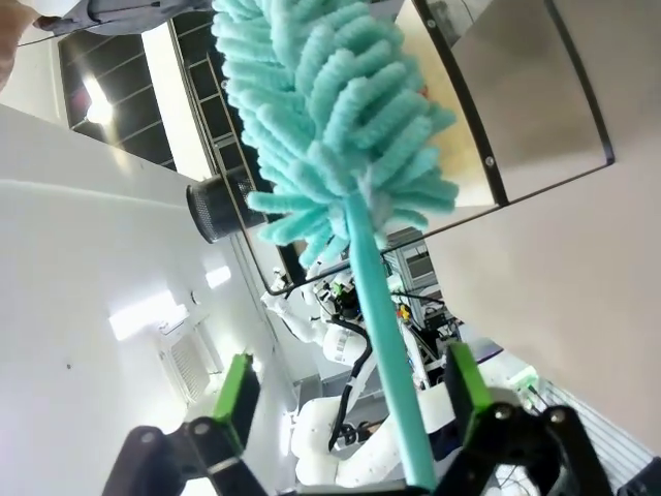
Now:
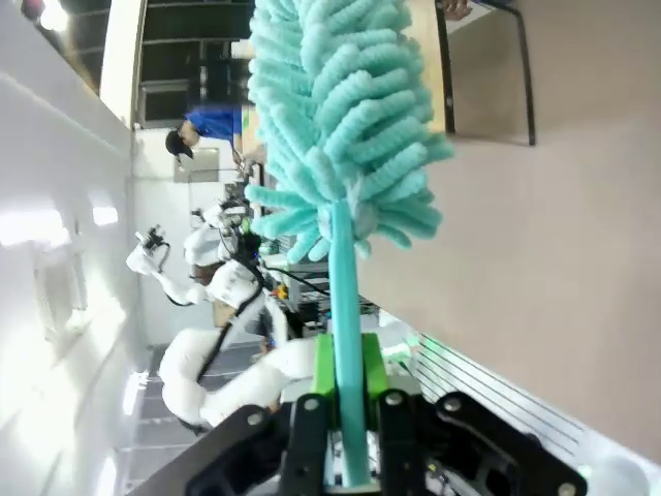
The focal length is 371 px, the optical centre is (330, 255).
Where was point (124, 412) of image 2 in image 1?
[282, 453]
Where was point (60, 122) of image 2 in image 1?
[142, 208]
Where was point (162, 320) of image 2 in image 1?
[303, 354]
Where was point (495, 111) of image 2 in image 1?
[554, 122]
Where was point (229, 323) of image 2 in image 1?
[349, 386]
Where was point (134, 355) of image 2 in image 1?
[282, 395]
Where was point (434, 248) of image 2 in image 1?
[532, 286]
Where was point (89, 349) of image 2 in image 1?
hidden
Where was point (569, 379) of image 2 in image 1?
out of view
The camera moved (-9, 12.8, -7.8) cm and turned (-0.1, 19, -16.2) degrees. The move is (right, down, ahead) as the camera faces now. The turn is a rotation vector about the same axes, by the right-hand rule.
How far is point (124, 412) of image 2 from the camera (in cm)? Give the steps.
Match in image 1: (282, 453)
Lens distortion: too large to triangulate
Depth by eye ≈ 369.2 cm
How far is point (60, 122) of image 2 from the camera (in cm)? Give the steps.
Match in image 1: (142, 208)
Lens distortion: too large to triangulate
Depth by eye ≈ 249.3 cm
